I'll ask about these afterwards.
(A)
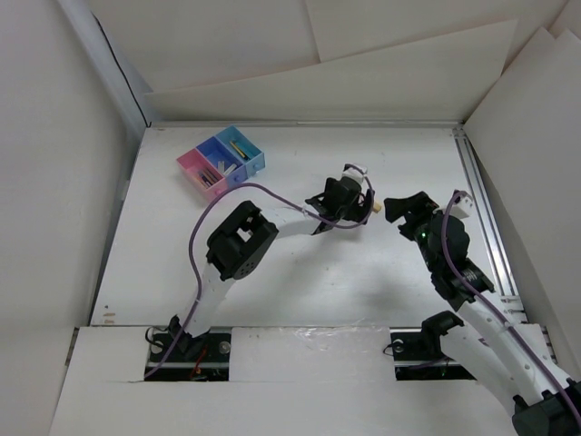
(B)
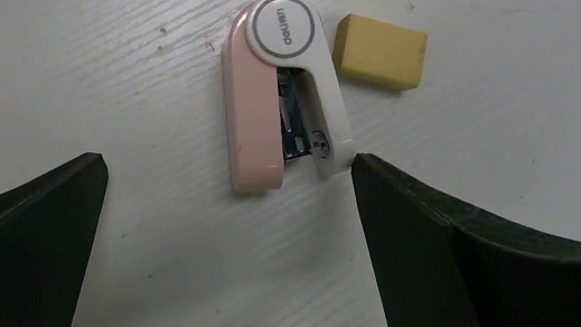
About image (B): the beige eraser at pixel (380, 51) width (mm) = 24
